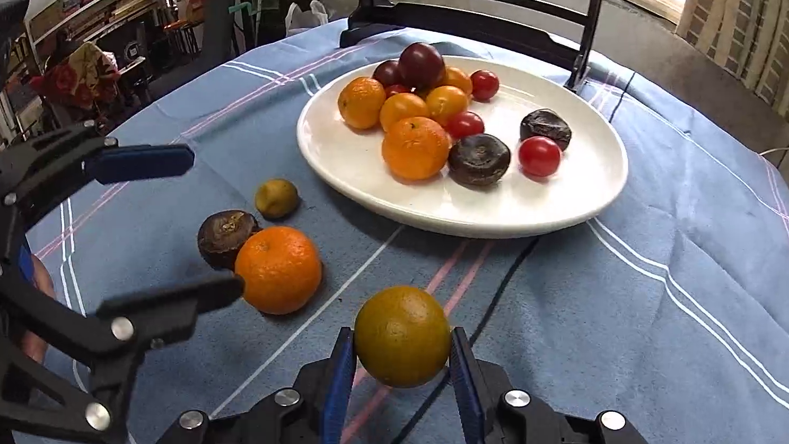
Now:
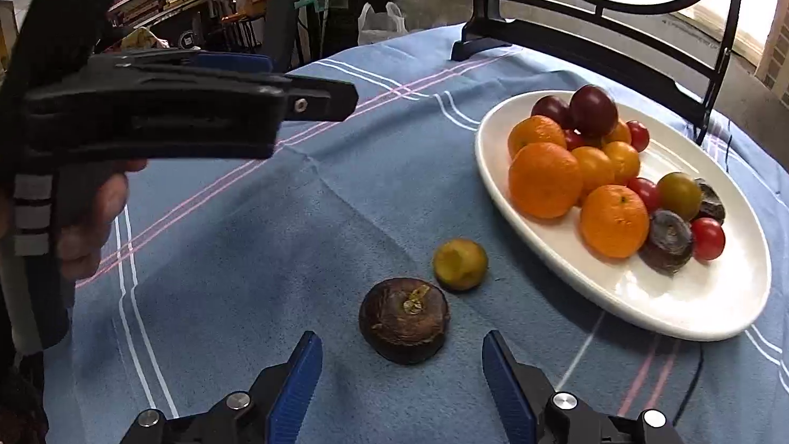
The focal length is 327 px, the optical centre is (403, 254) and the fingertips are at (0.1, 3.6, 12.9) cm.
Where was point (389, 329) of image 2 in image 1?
[209, 242]
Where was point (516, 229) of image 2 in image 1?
[308, 161]
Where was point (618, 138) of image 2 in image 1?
[445, 84]
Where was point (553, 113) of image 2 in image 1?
[387, 74]
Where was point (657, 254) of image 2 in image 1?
[462, 171]
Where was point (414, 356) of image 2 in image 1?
[226, 261]
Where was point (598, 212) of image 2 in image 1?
[392, 141]
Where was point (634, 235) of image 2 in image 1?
[426, 154]
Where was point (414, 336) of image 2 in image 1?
[224, 245]
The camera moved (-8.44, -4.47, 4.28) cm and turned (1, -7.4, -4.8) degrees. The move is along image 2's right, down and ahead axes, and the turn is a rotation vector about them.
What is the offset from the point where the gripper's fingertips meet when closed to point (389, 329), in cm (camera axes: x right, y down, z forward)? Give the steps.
Match in image 1: (209, 242)
Lens distortion: too large to triangulate
Estimated depth ≈ 13.7 cm
Right of the camera = (x - centre x) * depth / focal length = (389 - 403) * 13.7 / 327 = -0.6 cm
Down from the camera = (y - centre y) * depth / focal length = (329 - 254) * 13.7 / 327 = 3.1 cm
From the fingertips = (right, down, depth) - fingertips = (-0.6, 3.1, 13.7) - (0.1, 3.6, 12.9) = (-0.7, -0.5, 0.8) cm
Between the fingers? maybe
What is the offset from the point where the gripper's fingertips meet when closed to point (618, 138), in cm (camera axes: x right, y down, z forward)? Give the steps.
Match in image 1: (445, 84)
Lens distortion: too large to triangulate
Estimated depth ≈ 21.4 cm
Right of the camera ≈ 17.7 cm
Down from the camera ≈ -9.5 cm
From the fingertips = (right, down, depth) - fingertips = (17.7, -9.5, 21.4) - (0.1, 3.6, 12.9) = (17.6, -13.1, 8.5) cm
Between the fingers? no
